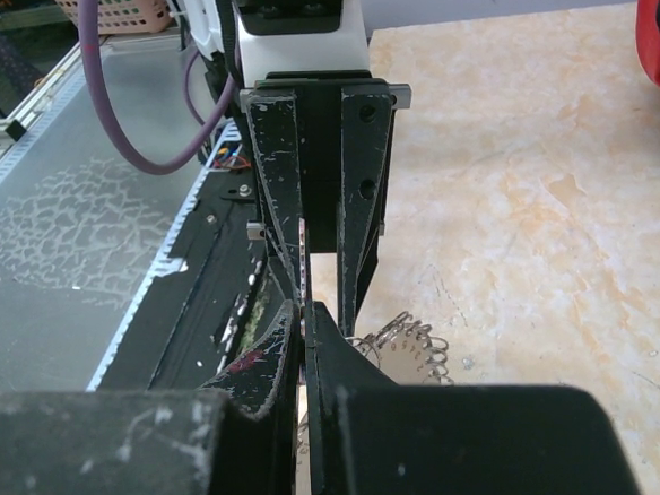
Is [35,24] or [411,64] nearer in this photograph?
[411,64]

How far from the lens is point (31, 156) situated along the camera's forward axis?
0.668 m

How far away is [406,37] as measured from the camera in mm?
643

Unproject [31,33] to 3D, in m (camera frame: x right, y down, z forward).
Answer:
(-2.017, -1.447, 2.915)

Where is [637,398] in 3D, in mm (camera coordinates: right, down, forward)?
(213, 104, 308)

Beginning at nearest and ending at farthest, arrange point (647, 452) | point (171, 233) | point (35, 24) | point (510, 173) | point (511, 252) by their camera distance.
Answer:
point (647, 452), point (511, 252), point (510, 173), point (171, 233), point (35, 24)

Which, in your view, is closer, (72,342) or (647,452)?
(647,452)

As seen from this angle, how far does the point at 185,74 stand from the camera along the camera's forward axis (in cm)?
70.9

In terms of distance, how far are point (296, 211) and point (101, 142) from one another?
0.569 metres

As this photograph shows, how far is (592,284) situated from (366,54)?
281 millimetres

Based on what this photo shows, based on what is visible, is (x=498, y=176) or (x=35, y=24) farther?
(x=35, y=24)

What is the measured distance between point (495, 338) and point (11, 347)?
0.476m

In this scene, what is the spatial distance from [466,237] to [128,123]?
52.8cm

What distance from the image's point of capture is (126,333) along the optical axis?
429 millimetres

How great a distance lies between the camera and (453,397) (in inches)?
1.35

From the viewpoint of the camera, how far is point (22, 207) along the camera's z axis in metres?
0.592

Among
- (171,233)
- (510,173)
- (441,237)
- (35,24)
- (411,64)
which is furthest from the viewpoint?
(35,24)

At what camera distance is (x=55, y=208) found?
0.573m

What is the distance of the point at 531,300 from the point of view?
36.7 cm

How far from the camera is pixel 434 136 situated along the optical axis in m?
0.507

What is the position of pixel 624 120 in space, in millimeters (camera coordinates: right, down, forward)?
(303, -131, 459)

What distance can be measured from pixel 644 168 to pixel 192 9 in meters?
0.444

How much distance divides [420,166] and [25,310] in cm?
46.3
